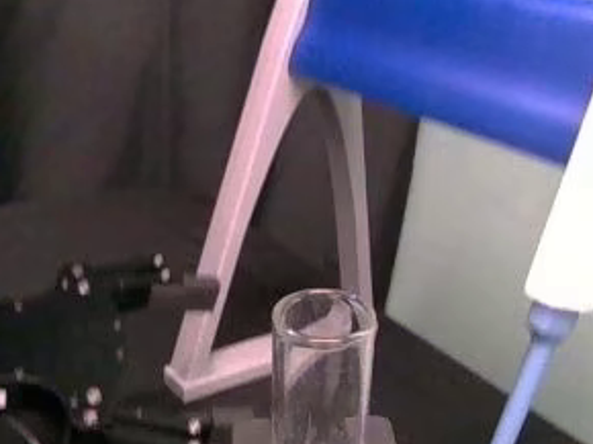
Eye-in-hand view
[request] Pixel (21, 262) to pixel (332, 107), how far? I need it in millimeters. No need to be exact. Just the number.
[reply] 307
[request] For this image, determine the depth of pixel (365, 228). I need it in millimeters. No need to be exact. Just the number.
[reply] 555
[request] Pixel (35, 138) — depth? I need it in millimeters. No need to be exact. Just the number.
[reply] 754
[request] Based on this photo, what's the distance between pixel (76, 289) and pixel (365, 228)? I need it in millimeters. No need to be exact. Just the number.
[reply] 246
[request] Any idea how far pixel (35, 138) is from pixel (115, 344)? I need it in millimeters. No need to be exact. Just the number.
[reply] 466
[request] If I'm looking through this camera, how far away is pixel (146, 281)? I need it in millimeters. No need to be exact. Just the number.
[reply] 381
